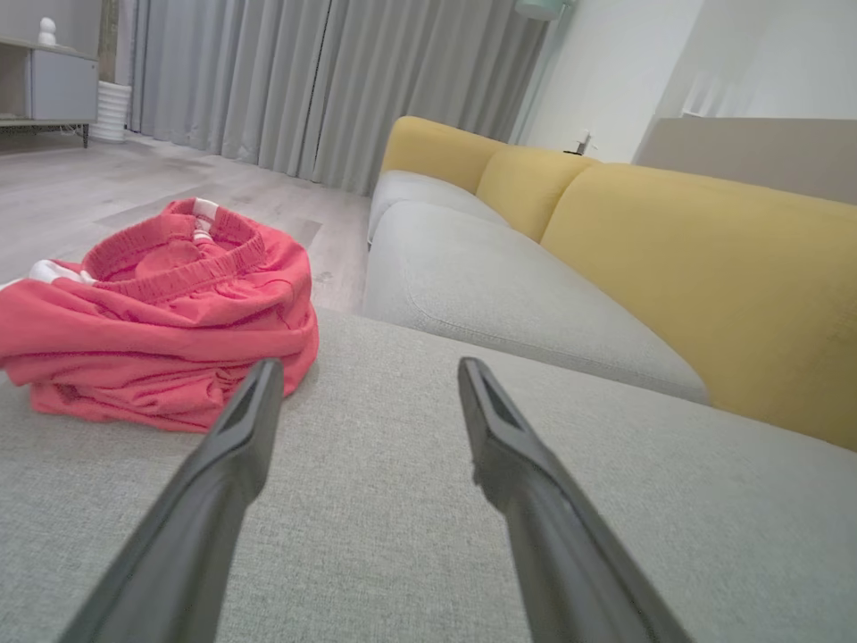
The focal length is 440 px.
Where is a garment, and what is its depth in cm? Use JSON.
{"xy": [155, 317], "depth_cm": 24.3}
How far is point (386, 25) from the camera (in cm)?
317.3
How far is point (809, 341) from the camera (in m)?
0.64
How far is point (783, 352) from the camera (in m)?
0.67
